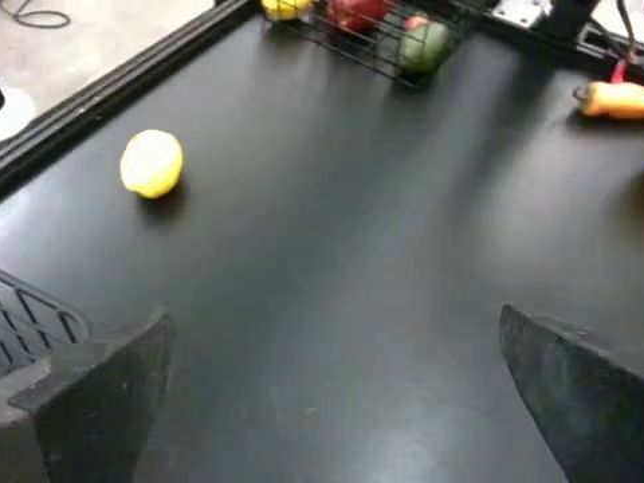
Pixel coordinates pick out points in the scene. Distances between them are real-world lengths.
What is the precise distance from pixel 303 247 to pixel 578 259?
249 millimetres

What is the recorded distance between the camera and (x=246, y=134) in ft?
1.50

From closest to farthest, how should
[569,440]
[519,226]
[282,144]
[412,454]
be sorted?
[569,440], [412,454], [519,226], [282,144]

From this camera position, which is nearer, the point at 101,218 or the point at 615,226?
the point at 101,218

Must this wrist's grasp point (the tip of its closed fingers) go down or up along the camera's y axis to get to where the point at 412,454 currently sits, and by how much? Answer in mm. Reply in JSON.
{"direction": "down", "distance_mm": 126}

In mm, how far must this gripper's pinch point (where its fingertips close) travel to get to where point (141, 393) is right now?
49

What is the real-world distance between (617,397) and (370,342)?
272 mm

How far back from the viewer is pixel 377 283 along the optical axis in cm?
37.0

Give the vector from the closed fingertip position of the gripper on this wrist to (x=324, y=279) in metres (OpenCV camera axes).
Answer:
(-0.004, 0.012, 0.259)

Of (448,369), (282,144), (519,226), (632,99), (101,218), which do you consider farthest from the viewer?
(632,99)

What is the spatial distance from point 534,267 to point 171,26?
2155 millimetres

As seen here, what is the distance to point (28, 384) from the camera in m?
0.06

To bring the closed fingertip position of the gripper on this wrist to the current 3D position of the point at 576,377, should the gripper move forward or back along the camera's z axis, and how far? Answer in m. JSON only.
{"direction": "back", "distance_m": 0.027}

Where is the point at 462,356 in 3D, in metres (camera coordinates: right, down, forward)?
(0.108, 0.089, 0.341)

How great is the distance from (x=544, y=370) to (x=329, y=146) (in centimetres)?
38.8

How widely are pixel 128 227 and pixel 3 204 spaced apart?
12.1cm

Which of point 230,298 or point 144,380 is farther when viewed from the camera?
point 230,298

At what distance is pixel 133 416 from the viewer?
0.08m

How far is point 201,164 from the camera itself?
1.406 ft

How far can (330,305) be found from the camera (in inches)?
13.98

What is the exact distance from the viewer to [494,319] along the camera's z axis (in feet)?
1.18

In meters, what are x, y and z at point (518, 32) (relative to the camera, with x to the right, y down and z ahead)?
(0.259, -0.276, 0.586)

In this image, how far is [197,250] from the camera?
1.226 feet

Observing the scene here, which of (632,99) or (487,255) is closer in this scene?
(487,255)

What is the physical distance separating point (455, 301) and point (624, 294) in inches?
5.99

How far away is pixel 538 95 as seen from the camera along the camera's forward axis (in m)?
0.53

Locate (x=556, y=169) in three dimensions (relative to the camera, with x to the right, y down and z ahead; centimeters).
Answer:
(24.4, -7.5, 46.4)
